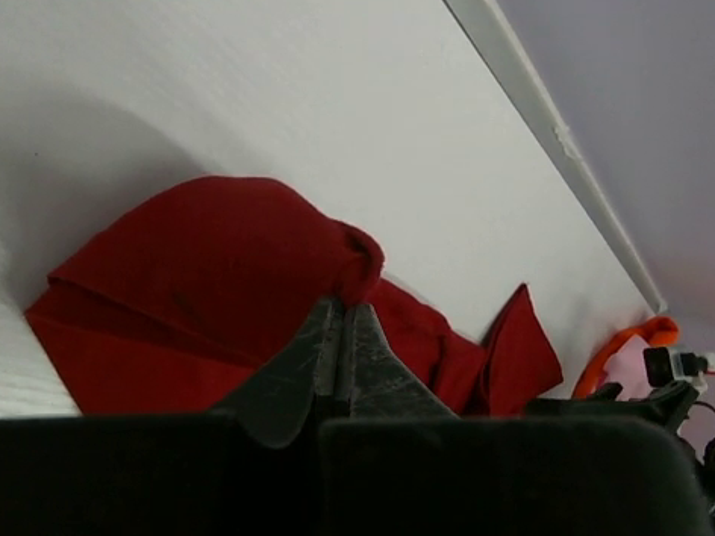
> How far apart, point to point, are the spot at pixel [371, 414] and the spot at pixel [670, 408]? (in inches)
20.5in.
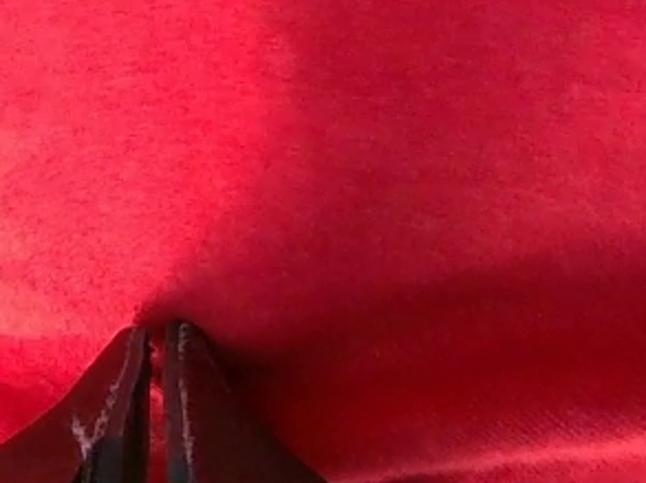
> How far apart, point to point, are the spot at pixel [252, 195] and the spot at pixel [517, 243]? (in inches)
1.4in.
